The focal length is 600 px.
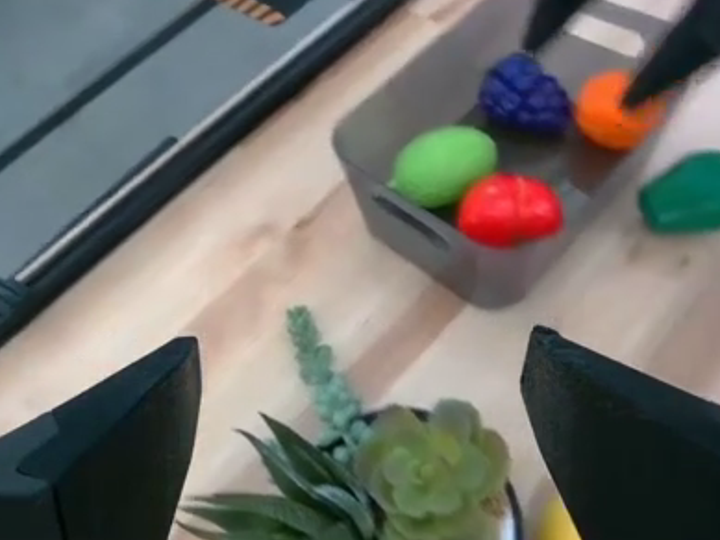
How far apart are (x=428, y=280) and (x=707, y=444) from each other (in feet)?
1.07

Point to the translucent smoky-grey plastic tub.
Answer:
(417,220)

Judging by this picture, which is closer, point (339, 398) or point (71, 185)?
point (339, 398)

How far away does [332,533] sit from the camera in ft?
0.75

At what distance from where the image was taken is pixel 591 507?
3.49 inches

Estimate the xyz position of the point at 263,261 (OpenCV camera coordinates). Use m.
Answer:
(-0.068, -0.006, 0.416)

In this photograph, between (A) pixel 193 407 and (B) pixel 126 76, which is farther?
(B) pixel 126 76

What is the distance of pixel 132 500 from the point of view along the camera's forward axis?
74 mm

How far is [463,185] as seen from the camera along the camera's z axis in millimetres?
390

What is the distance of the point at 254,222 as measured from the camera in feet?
1.43

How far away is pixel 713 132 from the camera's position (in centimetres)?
42.8

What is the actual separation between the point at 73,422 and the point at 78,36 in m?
2.40

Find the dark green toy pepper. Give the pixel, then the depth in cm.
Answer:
[693, 191], 35.9 cm

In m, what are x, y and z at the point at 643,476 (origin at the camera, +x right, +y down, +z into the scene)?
(0.034, 0.025, 0.077)

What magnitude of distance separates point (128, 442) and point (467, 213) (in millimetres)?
305

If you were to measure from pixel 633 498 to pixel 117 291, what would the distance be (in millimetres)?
397

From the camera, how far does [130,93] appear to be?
1.85m

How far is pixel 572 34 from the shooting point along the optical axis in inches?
16.46

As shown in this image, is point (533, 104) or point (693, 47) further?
point (533, 104)

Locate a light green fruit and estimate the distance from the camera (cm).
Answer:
(446, 165), 38.7 cm
